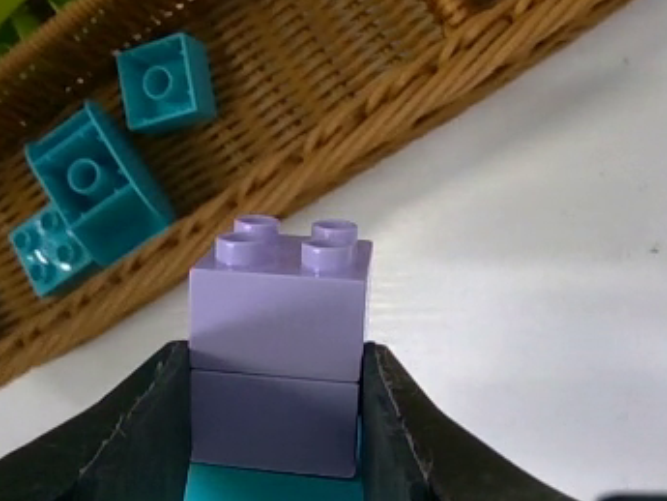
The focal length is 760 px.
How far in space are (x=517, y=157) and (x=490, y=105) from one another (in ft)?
0.076

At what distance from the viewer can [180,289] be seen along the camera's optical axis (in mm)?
331

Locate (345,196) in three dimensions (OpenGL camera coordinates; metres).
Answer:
(0.005, 0.022, -0.314)

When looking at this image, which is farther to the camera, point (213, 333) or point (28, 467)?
point (213, 333)

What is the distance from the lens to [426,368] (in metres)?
0.307

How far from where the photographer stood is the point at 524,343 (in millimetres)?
297

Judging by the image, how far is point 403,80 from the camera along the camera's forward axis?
0.247 meters

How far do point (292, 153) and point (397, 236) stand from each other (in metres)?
0.070

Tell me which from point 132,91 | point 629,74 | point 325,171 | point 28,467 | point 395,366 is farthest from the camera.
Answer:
point 132,91

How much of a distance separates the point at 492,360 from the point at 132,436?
8.79 inches

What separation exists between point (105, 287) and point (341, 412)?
0.167m

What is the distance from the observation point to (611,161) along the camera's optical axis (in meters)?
0.288

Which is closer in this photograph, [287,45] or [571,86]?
[571,86]

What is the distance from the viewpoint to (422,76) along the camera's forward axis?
0.809ft

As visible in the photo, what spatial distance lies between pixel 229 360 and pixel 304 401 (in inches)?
0.61

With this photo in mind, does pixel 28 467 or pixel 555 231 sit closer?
pixel 28 467

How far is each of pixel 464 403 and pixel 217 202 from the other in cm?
12.7

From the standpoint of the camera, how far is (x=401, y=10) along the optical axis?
0.303 meters

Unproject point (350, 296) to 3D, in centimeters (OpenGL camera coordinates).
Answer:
(0.3, -0.8, -13.2)

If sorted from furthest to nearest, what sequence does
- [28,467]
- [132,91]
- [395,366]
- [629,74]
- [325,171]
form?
1. [132,91]
2. [629,74]
3. [325,171]
4. [395,366]
5. [28,467]

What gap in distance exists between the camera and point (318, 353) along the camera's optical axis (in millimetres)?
134

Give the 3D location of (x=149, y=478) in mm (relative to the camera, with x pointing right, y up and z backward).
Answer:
(-25, -31, -102)

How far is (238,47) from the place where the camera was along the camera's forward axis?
0.321 metres
